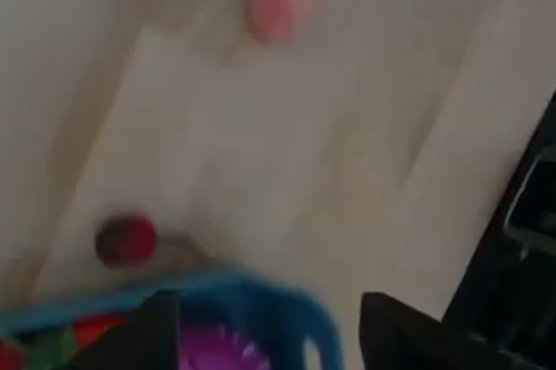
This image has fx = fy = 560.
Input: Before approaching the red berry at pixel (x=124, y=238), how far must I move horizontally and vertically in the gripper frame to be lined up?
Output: left: 1.8 inches, then down: 0.9 inches
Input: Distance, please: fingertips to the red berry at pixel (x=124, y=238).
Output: roughly 4.6 inches
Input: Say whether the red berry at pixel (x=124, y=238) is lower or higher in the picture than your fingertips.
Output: higher
